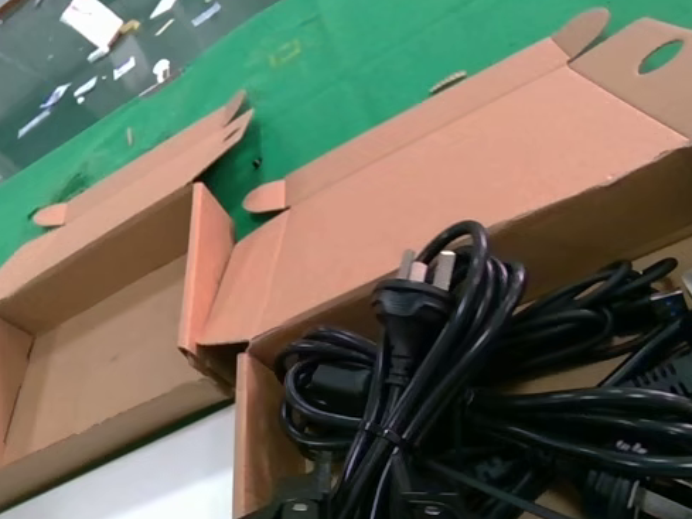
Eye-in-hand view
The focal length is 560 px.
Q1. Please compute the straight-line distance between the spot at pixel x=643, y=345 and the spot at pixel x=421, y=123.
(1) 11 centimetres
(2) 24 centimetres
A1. 2

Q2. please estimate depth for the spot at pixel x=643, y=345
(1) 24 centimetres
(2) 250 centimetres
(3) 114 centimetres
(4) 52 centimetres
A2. 1

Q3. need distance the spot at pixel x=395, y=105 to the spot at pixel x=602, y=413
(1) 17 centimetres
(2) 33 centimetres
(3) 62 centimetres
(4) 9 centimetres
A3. 2

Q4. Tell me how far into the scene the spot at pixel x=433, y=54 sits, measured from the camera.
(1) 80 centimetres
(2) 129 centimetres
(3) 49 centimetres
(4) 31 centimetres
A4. 3

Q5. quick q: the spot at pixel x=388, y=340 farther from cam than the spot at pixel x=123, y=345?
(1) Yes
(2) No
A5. 2

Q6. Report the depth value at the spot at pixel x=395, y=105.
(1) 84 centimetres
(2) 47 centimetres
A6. 2

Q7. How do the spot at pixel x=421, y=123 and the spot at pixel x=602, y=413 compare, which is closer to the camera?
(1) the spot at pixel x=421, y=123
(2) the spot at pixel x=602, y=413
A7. 2

